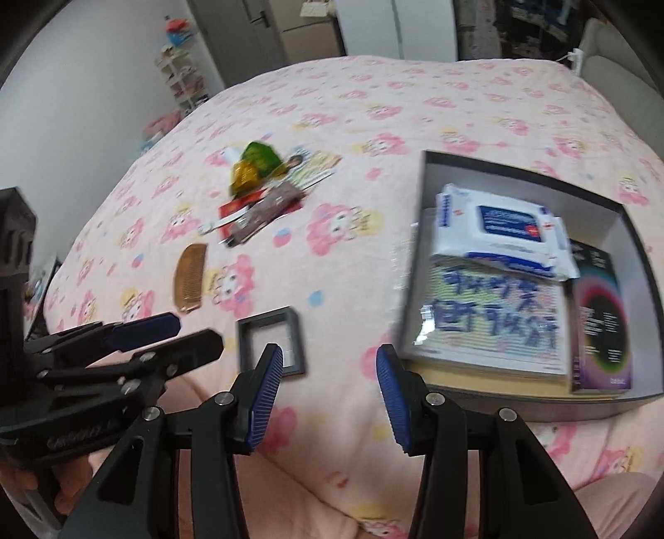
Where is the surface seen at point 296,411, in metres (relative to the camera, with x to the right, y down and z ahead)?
(-0.031, 0.127, 0.232)

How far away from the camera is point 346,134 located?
17.24 inches

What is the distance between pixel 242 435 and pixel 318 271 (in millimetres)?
239

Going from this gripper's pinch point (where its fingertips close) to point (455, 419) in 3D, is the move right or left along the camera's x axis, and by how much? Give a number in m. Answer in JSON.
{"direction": "right", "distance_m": 0.038}

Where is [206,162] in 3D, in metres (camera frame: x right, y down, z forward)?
(-0.288, -0.286, 0.508)

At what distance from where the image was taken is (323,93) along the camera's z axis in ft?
1.963

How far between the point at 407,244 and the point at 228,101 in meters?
1.013

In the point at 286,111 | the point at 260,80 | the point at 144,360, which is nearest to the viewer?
the point at 144,360

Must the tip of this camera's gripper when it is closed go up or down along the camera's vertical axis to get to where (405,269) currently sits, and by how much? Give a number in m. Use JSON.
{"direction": "up", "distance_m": 0.052}

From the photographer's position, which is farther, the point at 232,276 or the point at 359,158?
the point at 359,158

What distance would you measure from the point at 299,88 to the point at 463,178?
0.745 m

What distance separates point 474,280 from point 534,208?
0.418 ft

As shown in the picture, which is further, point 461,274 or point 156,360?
point 461,274

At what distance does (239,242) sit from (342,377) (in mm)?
247

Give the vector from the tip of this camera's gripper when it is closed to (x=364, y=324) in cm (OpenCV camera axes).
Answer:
(3.4, 0.4, 12.2)

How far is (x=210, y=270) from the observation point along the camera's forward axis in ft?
1.109

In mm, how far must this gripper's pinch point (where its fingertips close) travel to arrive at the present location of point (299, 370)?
125

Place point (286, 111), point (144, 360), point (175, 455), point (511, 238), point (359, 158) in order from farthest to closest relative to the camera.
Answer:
point (286, 111), point (359, 158), point (511, 238), point (144, 360), point (175, 455)

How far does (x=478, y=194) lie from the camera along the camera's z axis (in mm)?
238

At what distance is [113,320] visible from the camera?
32.5 centimetres

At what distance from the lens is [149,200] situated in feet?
1.602

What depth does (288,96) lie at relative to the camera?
2.104ft

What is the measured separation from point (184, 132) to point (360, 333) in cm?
97.7

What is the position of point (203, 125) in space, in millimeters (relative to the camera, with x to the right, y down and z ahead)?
(-444, -563, 700)

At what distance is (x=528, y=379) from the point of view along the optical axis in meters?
0.160

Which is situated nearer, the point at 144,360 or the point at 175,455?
the point at 175,455

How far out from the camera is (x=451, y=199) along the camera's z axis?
0.238 m
